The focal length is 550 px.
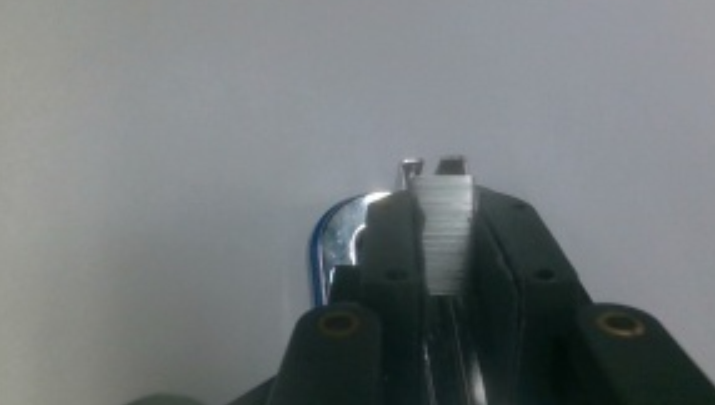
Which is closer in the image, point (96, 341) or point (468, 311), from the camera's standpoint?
point (468, 311)

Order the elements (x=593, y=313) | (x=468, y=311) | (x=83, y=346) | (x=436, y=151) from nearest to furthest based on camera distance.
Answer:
1. (x=593, y=313)
2. (x=468, y=311)
3. (x=83, y=346)
4. (x=436, y=151)

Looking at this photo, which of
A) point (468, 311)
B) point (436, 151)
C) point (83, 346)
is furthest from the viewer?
point (436, 151)

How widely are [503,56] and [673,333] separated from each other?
0.10m

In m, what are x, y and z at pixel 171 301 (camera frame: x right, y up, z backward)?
(-0.048, -0.026, -0.146)

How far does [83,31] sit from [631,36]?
0.600ft

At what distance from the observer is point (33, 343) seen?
0.14 meters

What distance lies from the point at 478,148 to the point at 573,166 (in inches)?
1.17

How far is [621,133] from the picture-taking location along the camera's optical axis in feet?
0.55

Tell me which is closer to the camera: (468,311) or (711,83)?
(468,311)

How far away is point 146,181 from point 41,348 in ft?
0.17

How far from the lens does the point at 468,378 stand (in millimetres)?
92

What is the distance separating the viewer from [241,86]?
0.17 m

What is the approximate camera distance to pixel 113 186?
15.9 centimetres

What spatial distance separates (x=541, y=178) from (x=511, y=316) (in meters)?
0.10

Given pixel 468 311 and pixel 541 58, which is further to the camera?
pixel 541 58

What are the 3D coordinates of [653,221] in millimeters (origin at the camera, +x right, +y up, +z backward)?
(88, -6, -155)

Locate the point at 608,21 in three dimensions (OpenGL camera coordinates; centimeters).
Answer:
(8.8, 6.4, -18.4)

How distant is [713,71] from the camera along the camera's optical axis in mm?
176

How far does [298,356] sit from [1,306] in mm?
119

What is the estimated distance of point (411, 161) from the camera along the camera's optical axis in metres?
0.16

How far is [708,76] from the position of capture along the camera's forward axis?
175 mm

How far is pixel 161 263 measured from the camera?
15.0 cm
